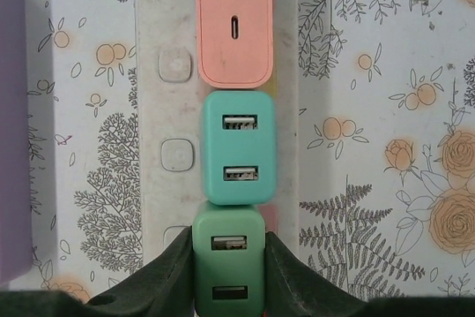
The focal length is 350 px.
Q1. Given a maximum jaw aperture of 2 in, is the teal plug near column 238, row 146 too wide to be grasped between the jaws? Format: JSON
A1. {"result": false}

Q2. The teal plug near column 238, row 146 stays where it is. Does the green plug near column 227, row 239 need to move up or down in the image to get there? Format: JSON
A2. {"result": "up"}

